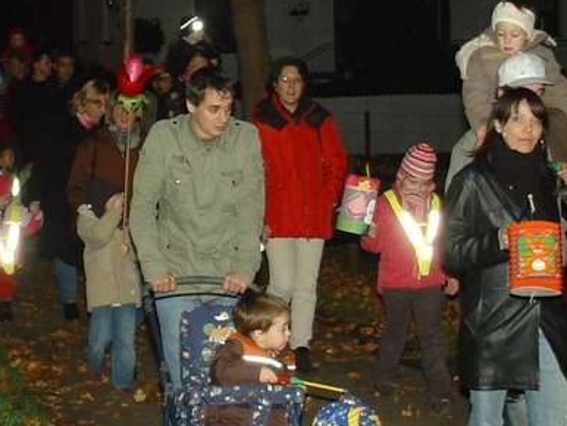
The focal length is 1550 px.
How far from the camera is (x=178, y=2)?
3889cm

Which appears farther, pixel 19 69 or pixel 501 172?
pixel 19 69

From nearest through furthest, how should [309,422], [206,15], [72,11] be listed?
1. [309,422]
2. [206,15]
3. [72,11]

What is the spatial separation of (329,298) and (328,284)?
0.83 metres

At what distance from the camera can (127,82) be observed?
35.2 ft

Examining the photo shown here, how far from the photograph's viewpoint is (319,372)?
1188 cm

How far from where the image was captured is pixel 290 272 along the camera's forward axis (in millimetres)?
11096

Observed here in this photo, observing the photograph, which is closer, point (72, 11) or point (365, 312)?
point (365, 312)

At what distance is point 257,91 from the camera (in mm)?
21025

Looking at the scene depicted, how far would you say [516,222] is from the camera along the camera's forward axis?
742 cm

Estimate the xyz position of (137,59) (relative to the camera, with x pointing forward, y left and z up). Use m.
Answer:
(10.90, 1.01, 1.07)

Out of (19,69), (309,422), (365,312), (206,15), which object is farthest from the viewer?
(206,15)

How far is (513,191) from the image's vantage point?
24.7 feet

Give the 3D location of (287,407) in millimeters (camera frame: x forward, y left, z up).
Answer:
(7368, -17, -925)

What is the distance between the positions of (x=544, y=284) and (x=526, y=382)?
1.75 feet

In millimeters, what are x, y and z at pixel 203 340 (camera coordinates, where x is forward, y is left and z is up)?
(7616, 392, -622)

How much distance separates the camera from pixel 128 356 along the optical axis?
11.1 metres

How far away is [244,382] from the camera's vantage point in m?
7.19

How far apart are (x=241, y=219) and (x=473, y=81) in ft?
5.02

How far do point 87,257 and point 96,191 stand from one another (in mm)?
501

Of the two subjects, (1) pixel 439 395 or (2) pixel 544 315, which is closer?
(2) pixel 544 315

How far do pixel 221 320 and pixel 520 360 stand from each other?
148 cm

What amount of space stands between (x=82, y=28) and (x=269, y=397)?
40852 mm
